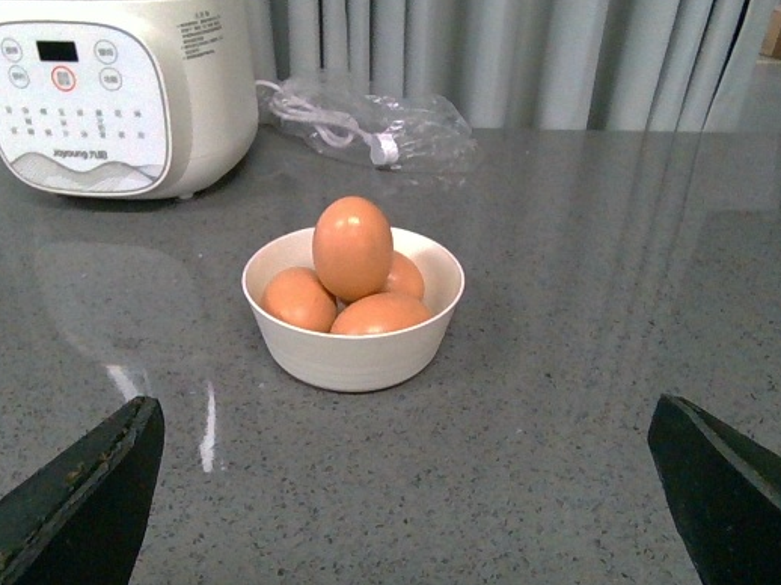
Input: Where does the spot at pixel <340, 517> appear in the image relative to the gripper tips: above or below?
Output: below
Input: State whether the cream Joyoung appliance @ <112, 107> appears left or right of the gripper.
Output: left
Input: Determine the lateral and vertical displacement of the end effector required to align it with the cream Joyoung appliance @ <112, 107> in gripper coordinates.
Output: 18.6 centimetres to the left / 4.4 centimetres down
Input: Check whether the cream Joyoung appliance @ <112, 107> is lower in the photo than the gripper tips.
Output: no
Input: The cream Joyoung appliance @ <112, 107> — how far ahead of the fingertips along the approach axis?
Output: 37.7 centimetres
